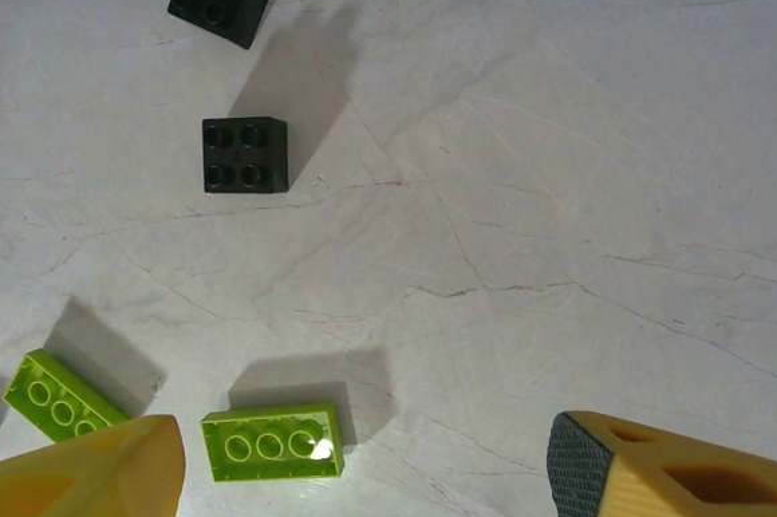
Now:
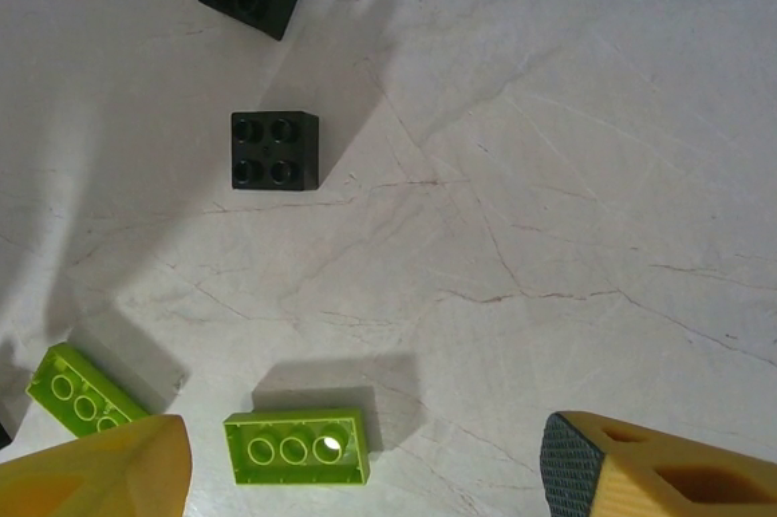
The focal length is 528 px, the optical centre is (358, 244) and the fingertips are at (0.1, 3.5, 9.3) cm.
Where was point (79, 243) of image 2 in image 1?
[54, 250]
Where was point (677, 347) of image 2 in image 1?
[629, 333]
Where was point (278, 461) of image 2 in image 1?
[254, 458]
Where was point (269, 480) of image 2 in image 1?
[247, 476]
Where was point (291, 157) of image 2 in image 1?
[260, 161]
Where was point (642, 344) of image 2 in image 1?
[597, 332]
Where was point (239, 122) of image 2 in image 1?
[209, 128]
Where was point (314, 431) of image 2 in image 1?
[289, 427]
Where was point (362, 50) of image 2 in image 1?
[327, 58]
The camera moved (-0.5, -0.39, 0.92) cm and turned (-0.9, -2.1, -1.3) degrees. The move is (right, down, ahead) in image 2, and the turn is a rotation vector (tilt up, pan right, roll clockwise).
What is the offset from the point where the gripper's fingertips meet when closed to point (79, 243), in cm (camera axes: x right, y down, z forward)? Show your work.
In image 1: (54, 250)
Lens distortion: small
Corrected for the turn = (54, 250) rotated by (0.9, 2.1, 1.3) degrees = (79, 235)
Disparity in y = 235 - 243 = -8 px, too small to triangulate
Estimated depth ≈ 26.4 cm
Right of the camera = (x - centre x) * depth / focal length = (79 - 358) * 26.4 / 528 = -13.9 cm
Down from the camera = (y - centre y) * depth / focal length = (243 - 244) * 26.4 / 528 = 0.0 cm
From the fingertips = (right, down, depth) - fingertips = (-13.9, 0.0, 26.4) - (0.1, 3.5, 9.3) = (-14.0, -3.5, 17.1) cm
If I closed now, would that point be between the fingertips? no
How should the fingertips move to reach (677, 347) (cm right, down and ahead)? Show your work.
In image 1: (629, 333)
Lens distortion: small
Corrected for the turn = (629, 333) rotated by (0.9, 2.1, 1.3) degrees = (651, 333)
Disparity in x = 651 - 677 = -26 px
Pixels from centre = 651 - 358 = 293 px
Depth = (focal length * move right - pixels from centre * move ahead) / disparity = (528 * (-0.5) - 293 * 0.92) / (-26) = (-264 - 269.56) / (-26) = -533.56 / (-26) = 20.5 cm
Right of the camera ≈ 12.5 cm
Down from the camera ≈ 4.1 cm
From the fingertips = (right, down, depth) - fingertips = (12.5, 4.1, 20.5) - (0.1, 3.5, 9.3) = (12.4, 0.6, 11.2) cm
If I closed now, would that point be between the fingertips? no
